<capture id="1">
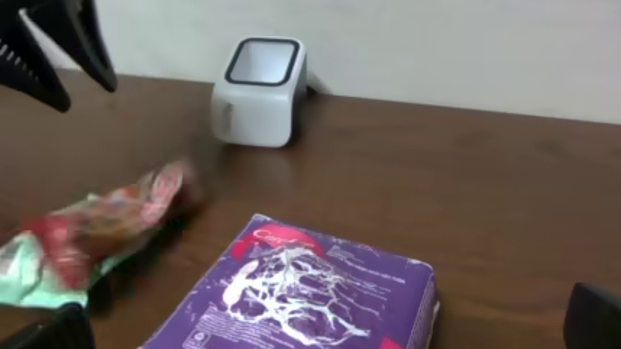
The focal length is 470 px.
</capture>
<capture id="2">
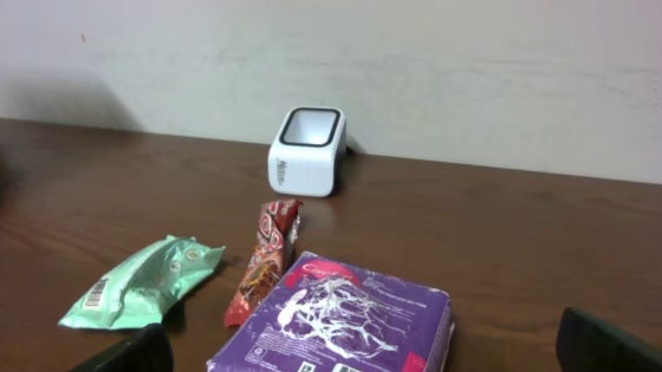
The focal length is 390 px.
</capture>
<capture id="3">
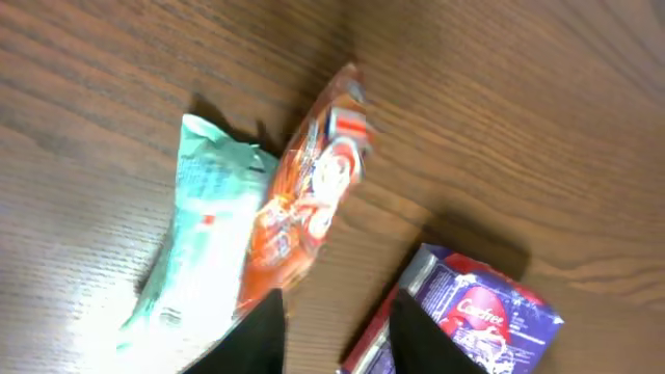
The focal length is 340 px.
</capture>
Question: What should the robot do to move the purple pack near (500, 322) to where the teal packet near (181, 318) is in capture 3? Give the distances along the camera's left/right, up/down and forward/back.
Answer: Left: 18.6cm; up: 2.1cm; back: 4.8cm.

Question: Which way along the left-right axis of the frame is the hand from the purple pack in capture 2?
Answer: Right.

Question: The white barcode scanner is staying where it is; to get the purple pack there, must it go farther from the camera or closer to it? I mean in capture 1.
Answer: Farther.

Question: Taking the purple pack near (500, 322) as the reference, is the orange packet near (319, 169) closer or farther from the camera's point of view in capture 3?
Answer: Closer.

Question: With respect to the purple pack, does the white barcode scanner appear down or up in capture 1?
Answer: Up.

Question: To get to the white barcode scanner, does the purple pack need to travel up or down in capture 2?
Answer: Up.

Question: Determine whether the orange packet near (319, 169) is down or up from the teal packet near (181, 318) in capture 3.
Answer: Up.

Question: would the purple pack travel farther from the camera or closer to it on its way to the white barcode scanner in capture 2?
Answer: Farther.

